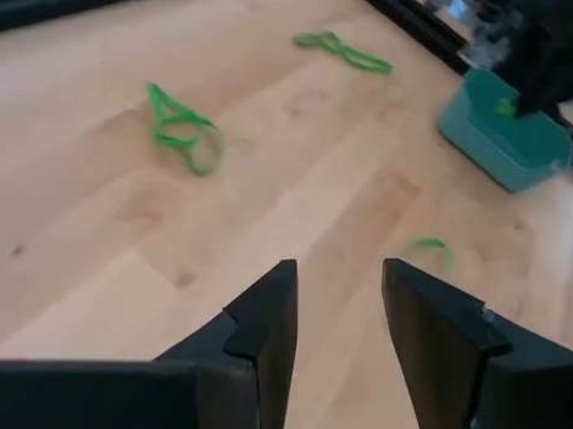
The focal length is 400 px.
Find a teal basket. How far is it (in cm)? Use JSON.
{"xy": [522, 149], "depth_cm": 51.6}
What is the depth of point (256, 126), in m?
0.368
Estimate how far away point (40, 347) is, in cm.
21.2
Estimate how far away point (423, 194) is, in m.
0.410
